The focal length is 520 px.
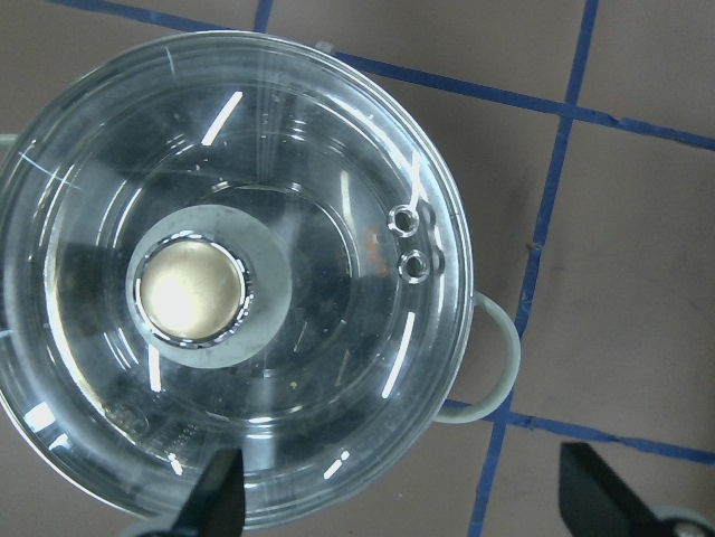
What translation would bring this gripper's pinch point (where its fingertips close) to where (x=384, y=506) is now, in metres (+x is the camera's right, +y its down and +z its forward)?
(0.005, 0.121, 0.228)

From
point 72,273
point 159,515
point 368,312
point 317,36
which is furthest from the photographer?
point 317,36

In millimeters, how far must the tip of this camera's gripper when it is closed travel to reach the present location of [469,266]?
119

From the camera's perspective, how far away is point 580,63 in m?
0.39

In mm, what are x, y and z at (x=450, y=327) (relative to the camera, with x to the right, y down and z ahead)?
(43, 31, 259)

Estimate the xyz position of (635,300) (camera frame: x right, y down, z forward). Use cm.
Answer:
(20.6, 2.7, 39.2)

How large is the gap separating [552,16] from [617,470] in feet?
1.14

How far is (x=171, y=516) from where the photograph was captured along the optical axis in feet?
0.82

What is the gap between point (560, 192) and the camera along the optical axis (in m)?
0.39

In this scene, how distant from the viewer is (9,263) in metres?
0.25

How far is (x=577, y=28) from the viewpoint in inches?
15.24

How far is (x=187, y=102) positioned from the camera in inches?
10.87

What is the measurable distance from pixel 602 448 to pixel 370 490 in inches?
7.06

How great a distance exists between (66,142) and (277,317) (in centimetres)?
14.2

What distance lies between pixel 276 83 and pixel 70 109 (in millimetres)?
100

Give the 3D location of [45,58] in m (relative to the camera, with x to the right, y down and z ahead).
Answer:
(-0.234, -0.151, 0.377)

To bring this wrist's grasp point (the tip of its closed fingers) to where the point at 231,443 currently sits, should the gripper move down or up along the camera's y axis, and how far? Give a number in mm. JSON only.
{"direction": "down", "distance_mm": 43}

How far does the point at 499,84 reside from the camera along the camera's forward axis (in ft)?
1.27

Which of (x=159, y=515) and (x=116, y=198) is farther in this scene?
(x=116, y=198)

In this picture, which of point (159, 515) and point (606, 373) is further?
point (606, 373)

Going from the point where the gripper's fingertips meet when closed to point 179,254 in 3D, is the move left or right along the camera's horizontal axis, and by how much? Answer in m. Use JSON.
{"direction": "left", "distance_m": 0.080}

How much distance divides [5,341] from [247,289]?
143 millimetres

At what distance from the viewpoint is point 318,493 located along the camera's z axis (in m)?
0.26

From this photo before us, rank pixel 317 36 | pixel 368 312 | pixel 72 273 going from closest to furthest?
pixel 72 273 < pixel 368 312 < pixel 317 36

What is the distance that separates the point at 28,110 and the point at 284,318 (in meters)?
0.30

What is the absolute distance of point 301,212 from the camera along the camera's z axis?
0.34 meters
